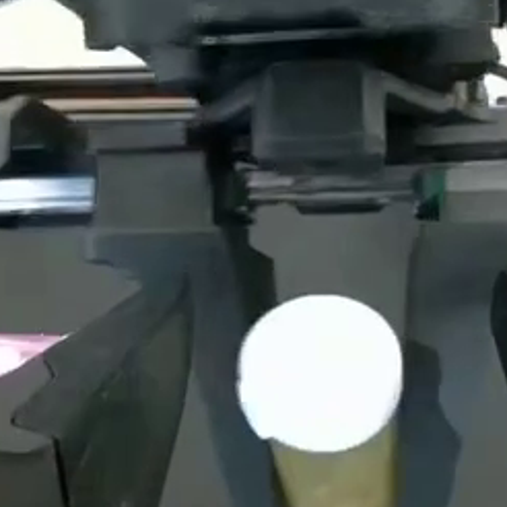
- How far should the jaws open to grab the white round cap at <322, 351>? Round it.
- Looks like 3cm.
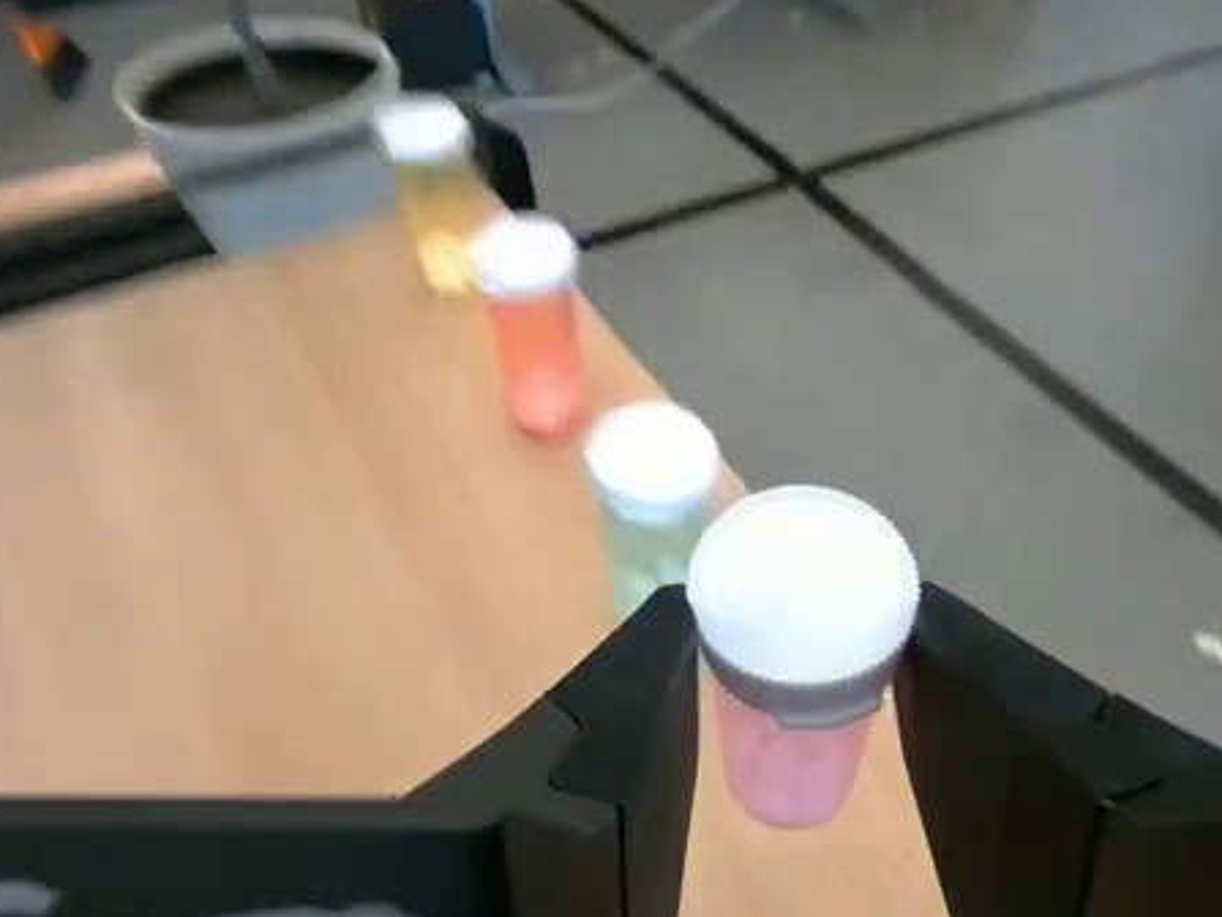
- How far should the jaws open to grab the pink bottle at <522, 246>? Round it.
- Looks like 2cm.
